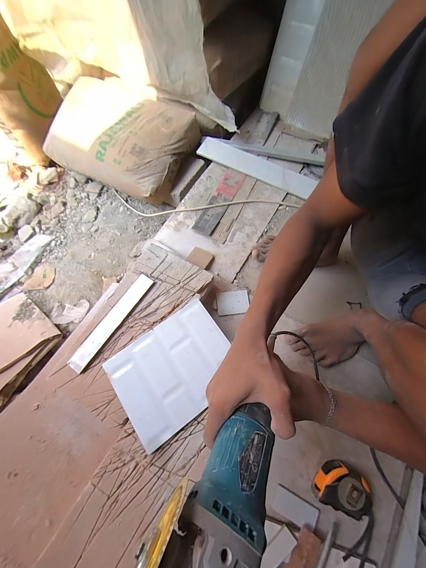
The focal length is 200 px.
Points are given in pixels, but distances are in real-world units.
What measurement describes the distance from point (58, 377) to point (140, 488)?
270 millimetres

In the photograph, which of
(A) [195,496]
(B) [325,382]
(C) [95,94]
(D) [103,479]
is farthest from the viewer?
(C) [95,94]

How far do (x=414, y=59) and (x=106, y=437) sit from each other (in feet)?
2.365

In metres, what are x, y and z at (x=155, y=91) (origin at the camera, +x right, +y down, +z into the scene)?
(-0.215, -0.723, 0.736)

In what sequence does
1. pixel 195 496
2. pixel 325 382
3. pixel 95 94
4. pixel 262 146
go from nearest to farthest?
pixel 195 496
pixel 325 382
pixel 262 146
pixel 95 94

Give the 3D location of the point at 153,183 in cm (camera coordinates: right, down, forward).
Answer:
(-20.3, -34.5, 66.9)

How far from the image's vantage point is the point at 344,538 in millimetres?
388

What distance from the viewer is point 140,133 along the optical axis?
2.188 feet

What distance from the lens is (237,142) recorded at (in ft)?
2.394

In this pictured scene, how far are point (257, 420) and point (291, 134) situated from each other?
0.931 m

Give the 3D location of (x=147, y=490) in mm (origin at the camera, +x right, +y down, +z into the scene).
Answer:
(-120, 378, 358)

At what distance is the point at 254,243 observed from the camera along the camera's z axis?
60.8cm

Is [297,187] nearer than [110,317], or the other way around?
[110,317]

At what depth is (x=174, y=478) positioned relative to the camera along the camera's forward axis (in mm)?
362

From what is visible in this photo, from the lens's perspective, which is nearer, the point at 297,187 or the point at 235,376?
the point at 235,376

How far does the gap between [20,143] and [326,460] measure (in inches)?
62.13

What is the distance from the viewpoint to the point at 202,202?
66.4 centimetres

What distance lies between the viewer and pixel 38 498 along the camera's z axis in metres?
0.409

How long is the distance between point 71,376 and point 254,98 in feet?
3.932

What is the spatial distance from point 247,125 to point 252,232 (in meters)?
0.484

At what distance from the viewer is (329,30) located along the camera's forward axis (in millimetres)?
561

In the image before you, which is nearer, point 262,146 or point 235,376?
point 235,376

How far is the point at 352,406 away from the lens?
0.899 ft
